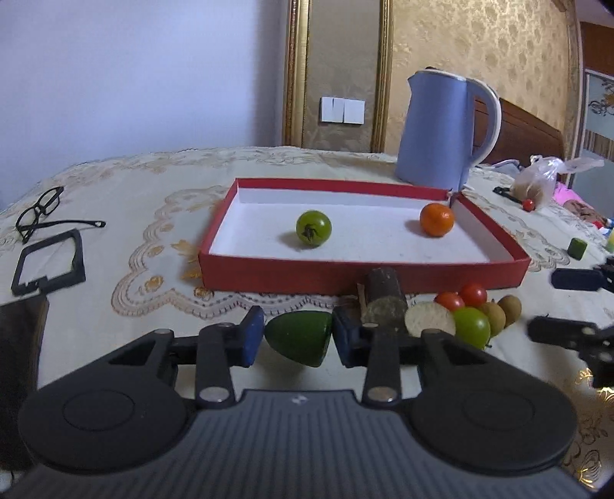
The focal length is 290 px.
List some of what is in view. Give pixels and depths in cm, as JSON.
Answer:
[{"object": "orange", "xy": [436, 219], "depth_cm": 30.7}, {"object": "green tomato", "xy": [313, 228], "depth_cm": 26.4}, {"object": "plastic bag", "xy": [537, 184], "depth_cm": 43.7}, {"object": "blue kettle", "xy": [441, 130], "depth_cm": 44.3}, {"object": "green fruit", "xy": [471, 326], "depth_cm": 15.4}, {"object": "red tray", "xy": [268, 268], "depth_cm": 20.5}]

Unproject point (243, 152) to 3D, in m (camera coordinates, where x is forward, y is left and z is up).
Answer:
(0.642, 0.130, 0.213)

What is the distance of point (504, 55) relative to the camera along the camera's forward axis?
1.072 metres

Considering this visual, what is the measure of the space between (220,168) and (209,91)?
0.519 metres

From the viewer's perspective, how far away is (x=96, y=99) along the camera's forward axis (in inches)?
27.23

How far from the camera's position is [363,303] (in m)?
0.189

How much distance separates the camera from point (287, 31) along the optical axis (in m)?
0.743

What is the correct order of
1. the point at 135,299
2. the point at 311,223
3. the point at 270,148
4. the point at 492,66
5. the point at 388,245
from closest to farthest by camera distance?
the point at 135,299 → the point at 311,223 → the point at 388,245 → the point at 270,148 → the point at 492,66

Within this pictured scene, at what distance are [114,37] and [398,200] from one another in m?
1.003

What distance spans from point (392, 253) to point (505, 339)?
14.4 centimetres

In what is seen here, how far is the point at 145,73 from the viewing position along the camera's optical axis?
722 millimetres

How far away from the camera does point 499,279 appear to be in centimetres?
22.1

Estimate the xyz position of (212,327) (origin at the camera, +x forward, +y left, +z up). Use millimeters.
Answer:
(99, 32, -31)

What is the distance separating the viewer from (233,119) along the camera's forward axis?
914 millimetres

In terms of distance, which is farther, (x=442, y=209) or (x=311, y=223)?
(x=442, y=209)

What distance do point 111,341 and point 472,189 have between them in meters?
0.588

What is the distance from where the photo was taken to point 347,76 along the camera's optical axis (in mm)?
879

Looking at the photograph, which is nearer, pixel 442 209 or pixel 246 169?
pixel 442 209
